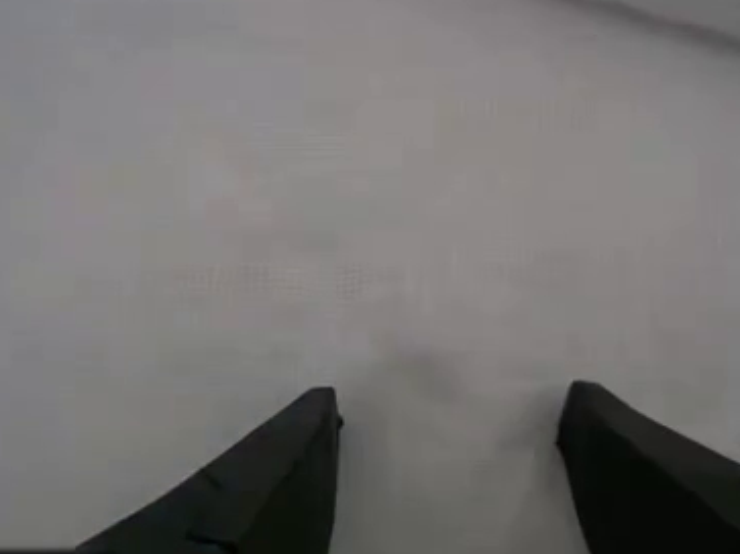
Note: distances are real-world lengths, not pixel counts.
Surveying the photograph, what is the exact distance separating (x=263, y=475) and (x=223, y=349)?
0.207 feet

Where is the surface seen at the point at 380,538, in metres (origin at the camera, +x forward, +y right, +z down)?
(0.119, 0.002, 0.048)

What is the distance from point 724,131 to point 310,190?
87 mm

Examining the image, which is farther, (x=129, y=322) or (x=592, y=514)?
(x=129, y=322)

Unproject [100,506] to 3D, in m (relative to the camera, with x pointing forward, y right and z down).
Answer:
(0.124, -0.050, 0.043)

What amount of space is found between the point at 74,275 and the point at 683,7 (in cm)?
13.8

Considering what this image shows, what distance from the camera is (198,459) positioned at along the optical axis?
0.411ft

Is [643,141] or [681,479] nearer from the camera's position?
[681,479]

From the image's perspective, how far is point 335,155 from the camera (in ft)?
0.465

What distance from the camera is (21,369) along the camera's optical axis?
0.431ft

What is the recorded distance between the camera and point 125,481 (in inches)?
4.95

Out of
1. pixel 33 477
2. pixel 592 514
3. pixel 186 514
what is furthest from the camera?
pixel 33 477

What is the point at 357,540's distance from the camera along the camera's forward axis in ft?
0.390

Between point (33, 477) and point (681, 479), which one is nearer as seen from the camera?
point (681, 479)

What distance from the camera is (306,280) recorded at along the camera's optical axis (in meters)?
0.135

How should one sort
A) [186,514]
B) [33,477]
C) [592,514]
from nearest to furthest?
[186,514] → [592,514] → [33,477]

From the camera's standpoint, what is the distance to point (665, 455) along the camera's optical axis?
7.8 cm

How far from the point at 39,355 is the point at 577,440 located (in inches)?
4.06

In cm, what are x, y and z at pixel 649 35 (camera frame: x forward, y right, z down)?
(13.9, 5.9, -5.1)

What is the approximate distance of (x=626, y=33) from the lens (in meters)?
0.139

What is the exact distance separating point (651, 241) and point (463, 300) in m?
0.040

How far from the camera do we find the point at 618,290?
5.04 inches
